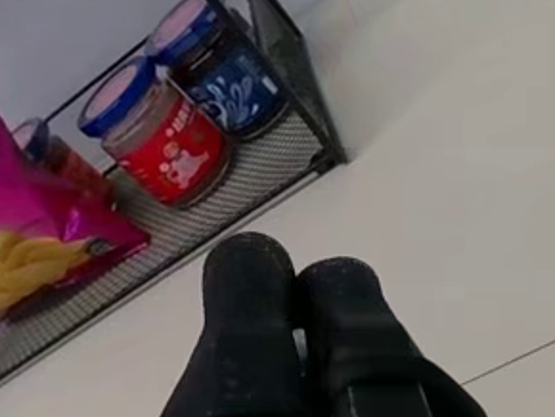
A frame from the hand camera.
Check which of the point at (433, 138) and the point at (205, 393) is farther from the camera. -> point at (433, 138)
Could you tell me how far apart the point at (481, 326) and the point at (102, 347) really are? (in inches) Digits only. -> 8.8
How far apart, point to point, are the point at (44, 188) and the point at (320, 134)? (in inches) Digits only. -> 6.5
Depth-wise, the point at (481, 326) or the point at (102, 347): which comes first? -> point at (481, 326)
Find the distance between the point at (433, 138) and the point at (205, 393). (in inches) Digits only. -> 12.0
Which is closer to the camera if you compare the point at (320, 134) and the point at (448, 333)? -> point at (448, 333)
